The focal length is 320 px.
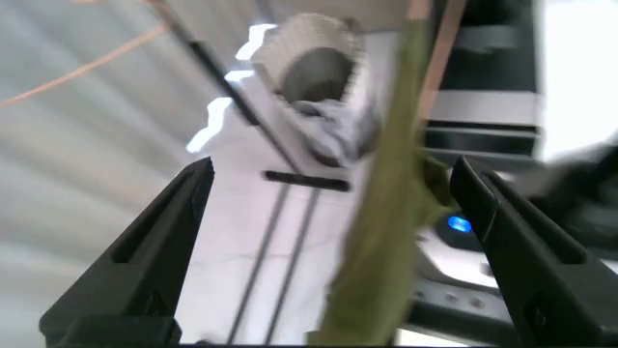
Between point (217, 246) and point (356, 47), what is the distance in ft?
3.113

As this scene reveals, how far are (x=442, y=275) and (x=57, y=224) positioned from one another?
4.151ft

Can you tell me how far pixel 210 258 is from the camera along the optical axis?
1315 mm

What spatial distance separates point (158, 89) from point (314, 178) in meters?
0.779

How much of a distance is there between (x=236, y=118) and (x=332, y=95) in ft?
1.842

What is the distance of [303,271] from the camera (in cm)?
116.0

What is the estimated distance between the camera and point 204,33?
1.527 meters

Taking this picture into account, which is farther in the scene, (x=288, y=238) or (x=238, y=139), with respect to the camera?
(x=238, y=139)

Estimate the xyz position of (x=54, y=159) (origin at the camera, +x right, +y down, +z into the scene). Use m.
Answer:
(-0.841, -0.051, 1.034)

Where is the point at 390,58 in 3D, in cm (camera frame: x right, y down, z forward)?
(40.2, -56.0, 150.3)

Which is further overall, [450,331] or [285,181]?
[285,181]

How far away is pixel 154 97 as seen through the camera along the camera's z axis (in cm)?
134.7

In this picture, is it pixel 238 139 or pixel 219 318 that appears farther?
pixel 238 139

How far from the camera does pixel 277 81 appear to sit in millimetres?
1165

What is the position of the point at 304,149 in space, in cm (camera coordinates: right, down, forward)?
(-1.0, -11.6, 141.9)

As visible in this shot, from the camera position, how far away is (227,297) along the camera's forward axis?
1.211m

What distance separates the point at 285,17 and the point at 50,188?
136.3 cm

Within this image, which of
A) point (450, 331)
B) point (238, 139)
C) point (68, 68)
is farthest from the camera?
point (238, 139)

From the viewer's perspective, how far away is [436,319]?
13.00 inches

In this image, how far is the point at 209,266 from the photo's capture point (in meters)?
1.301

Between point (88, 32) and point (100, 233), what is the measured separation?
747 millimetres

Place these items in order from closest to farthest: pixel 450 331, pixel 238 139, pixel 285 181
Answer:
pixel 450 331, pixel 285 181, pixel 238 139

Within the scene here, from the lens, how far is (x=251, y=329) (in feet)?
3.679
